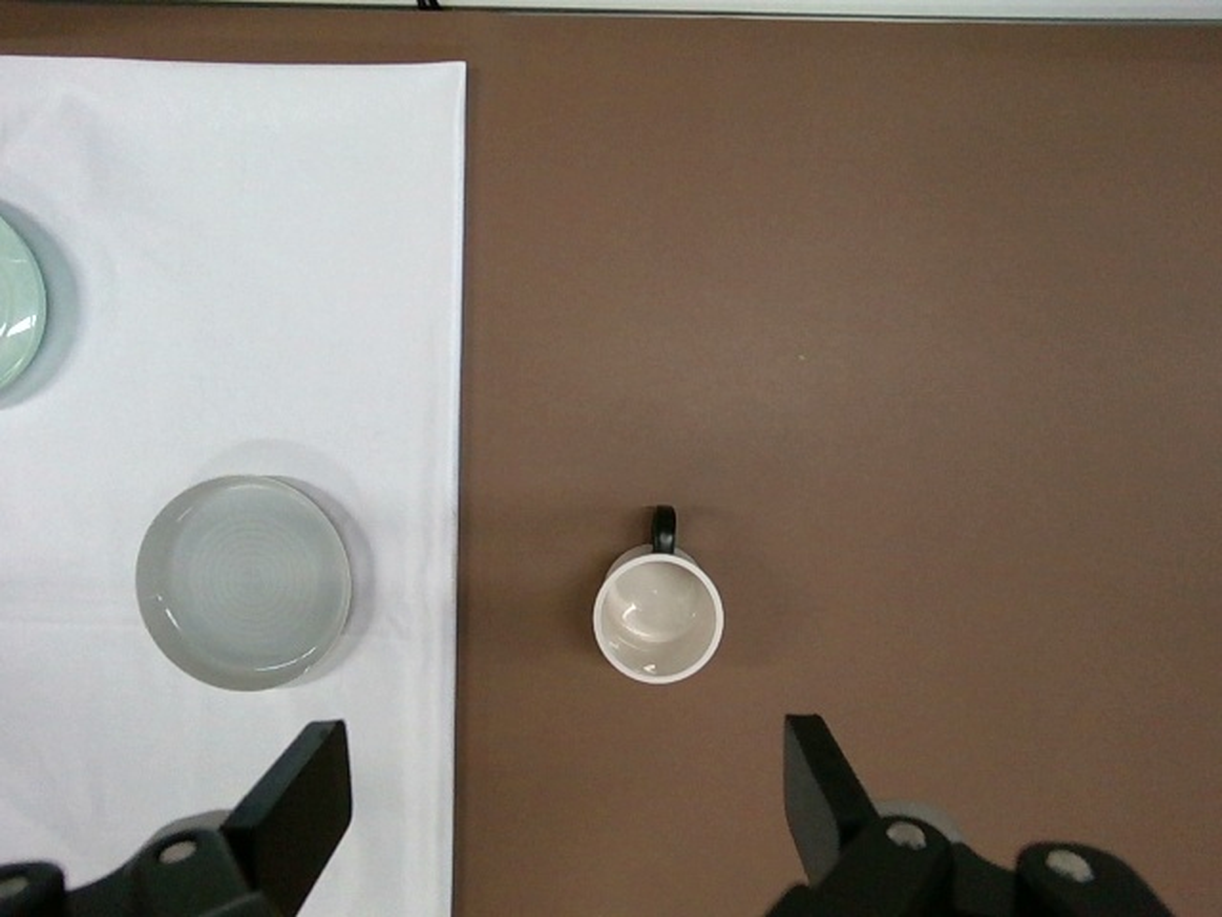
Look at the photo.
[request] The plate at column 243, row 577: how wide?
[reply] My estimate is 0.187 m.
[request] Kindly provide the distance between the cup at column 659, row 616 and the plate at column 243, row 577.
[reply] Looks like 0.353 m.
